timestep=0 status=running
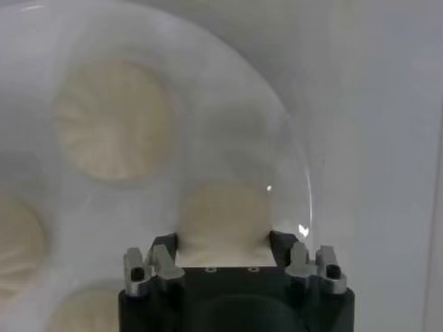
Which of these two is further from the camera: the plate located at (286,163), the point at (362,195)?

point at (362,195)

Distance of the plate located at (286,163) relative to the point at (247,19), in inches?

5

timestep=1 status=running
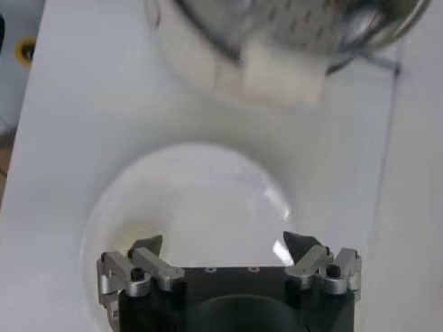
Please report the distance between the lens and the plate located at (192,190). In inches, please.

17

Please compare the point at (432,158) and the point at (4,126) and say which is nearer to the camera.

point at (432,158)

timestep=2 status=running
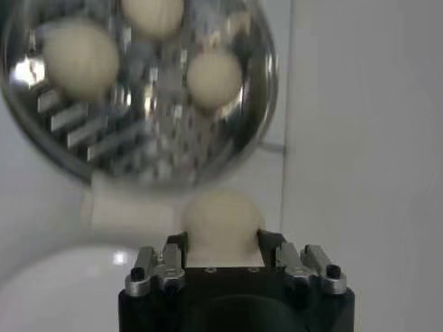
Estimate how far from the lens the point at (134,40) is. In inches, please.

14

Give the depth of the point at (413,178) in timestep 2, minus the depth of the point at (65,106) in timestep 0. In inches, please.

9

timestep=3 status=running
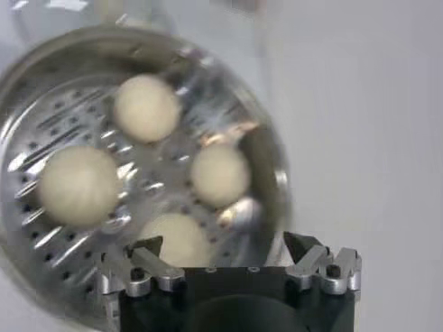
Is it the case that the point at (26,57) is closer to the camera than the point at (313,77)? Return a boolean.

true

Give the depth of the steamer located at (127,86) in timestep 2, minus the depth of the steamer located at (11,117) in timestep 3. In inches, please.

3

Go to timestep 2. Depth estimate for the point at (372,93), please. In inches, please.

20

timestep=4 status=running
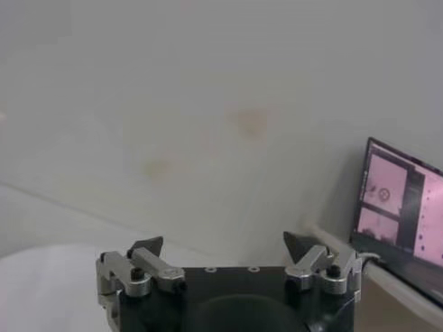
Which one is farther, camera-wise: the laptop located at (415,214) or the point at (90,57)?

laptop located at (415,214)

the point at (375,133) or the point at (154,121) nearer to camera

point at (154,121)

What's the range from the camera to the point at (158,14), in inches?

25

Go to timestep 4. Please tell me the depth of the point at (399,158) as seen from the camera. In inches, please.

29

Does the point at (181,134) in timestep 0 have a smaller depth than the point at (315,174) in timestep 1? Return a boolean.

true

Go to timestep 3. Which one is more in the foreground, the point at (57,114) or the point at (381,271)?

point at (57,114)

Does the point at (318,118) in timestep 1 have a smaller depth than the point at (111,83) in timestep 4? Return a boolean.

true

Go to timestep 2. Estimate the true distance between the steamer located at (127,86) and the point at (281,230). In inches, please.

16

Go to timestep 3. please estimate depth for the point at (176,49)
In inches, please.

13

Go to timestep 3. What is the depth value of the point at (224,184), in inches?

13

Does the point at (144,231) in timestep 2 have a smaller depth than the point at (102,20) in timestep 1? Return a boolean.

true

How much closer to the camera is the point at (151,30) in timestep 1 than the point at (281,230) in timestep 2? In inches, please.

7

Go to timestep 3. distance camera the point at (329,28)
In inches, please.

24

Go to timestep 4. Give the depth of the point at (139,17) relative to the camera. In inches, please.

25

